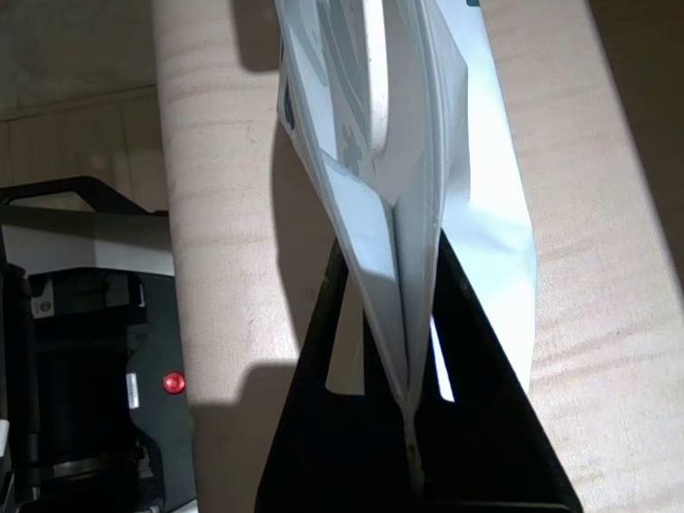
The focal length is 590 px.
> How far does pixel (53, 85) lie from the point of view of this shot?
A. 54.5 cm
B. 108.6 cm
B.
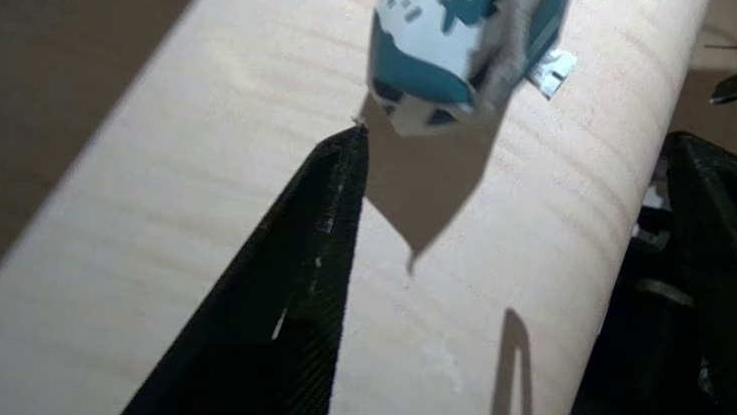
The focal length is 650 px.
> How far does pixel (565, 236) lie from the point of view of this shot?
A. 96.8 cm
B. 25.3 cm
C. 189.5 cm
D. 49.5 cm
B.
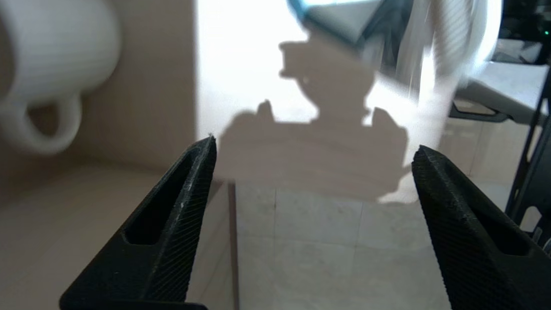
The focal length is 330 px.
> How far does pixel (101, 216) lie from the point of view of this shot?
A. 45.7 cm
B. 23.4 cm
B.
